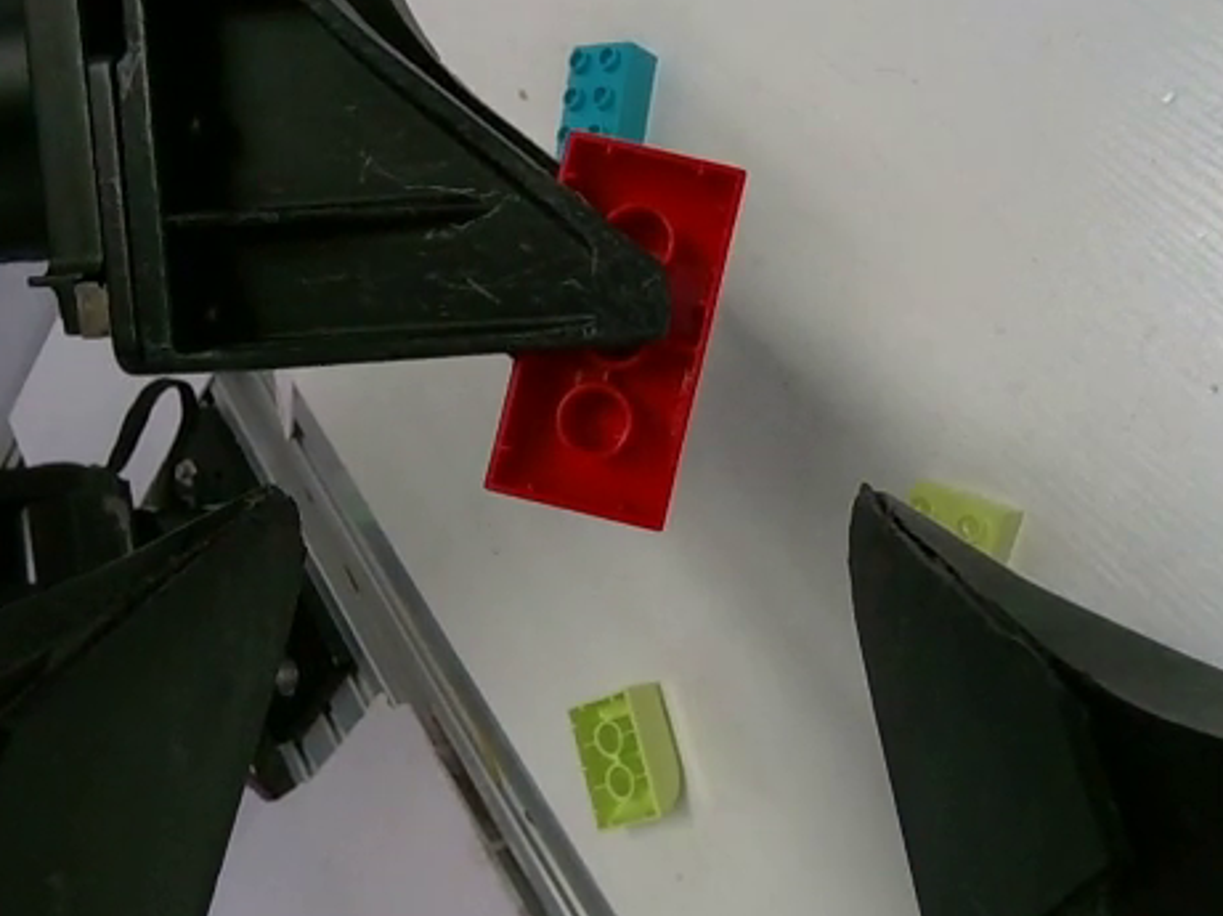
To make 'the red lego at pixel column 592, row 436 is ___ the camera than the small lime-green studded plastic brick at pixel column 627, row 747' true, which would you put in the blank, farther from or closer to? closer to
If two balls were rolled at equal speed straight from the camera, one to the red lego at pixel column 592, row 436 and one to the small lime-green studded plastic brick at pixel column 627, row 747, which object would be hit later, the red lego at pixel column 592, row 436 or the small lime-green studded plastic brick at pixel column 627, row 747? the small lime-green studded plastic brick
